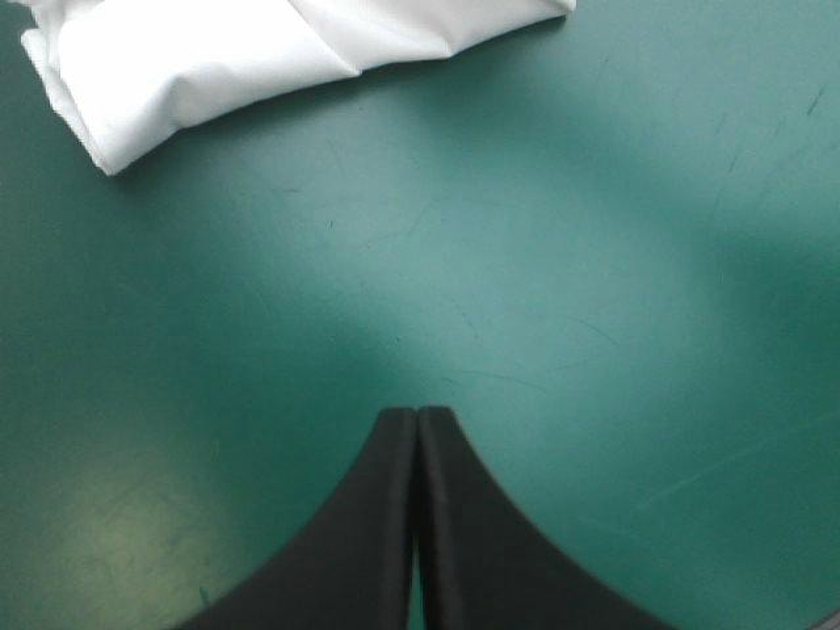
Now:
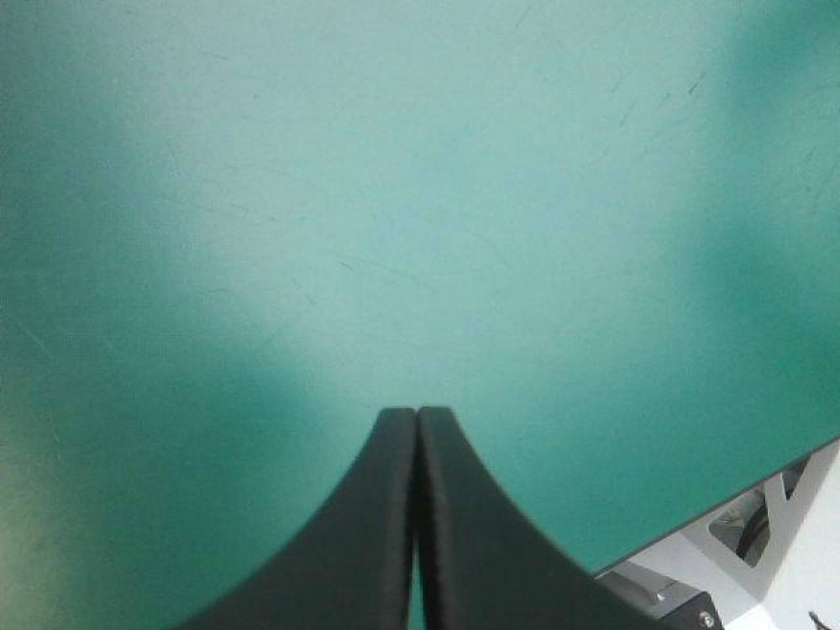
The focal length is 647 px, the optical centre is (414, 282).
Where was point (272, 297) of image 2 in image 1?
hidden
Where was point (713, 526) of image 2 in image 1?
out of view
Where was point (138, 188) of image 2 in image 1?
[238, 334]
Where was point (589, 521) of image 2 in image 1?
[743, 607]
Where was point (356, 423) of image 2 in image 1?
hidden
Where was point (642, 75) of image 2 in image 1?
[749, 105]
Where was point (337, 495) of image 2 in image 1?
on the gripper
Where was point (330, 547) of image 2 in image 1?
on the gripper
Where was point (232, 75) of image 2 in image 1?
[308, 202]
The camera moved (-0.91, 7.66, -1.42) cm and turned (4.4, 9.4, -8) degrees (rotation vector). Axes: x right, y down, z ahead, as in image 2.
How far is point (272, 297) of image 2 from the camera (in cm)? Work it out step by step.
In image 1: hidden, so can't triangulate
Estimated depth: about 31.6 cm
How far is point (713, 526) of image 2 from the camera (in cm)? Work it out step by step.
In image 1: out of view, so can't triangulate
Estimated depth: about 47.2 cm
